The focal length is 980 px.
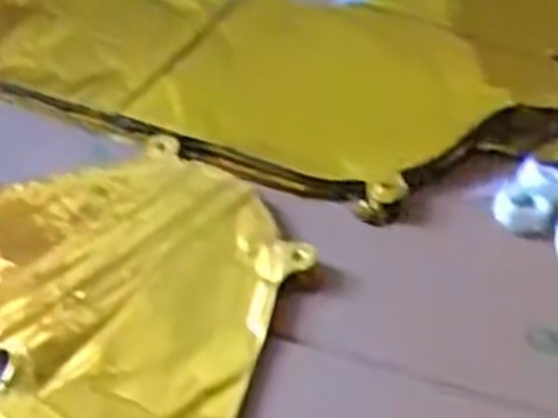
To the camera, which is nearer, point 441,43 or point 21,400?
point 21,400

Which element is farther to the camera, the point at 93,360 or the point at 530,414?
the point at 93,360

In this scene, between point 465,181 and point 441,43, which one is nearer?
point 465,181

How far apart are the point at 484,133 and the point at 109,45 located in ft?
0.762

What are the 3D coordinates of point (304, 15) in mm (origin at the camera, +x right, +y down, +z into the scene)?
(15, -113, 571)

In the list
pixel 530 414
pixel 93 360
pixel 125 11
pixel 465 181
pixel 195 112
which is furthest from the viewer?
pixel 125 11

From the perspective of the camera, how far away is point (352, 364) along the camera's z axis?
39.1 cm

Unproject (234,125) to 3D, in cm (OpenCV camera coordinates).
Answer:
(-2.3, -4.3, 50.3)

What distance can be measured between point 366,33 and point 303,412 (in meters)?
0.252

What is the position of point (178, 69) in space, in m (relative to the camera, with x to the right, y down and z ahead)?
(-0.055, -0.077, 0.547)

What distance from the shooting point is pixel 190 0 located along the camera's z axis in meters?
0.603

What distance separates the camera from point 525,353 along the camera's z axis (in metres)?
0.386

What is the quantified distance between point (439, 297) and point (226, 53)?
0.209 m

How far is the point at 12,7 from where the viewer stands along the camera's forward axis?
64.1cm

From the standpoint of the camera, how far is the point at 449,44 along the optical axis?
1.755 feet

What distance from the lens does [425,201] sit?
453 millimetres

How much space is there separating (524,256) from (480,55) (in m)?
0.149

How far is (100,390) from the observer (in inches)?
15.57

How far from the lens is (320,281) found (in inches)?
16.64

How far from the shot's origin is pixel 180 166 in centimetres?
48.4

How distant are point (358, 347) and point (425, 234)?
0.068m

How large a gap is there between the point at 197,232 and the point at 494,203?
5.32 inches

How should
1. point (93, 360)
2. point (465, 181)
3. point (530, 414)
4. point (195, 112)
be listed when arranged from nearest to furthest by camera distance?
point (530, 414)
point (93, 360)
point (465, 181)
point (195, 112)
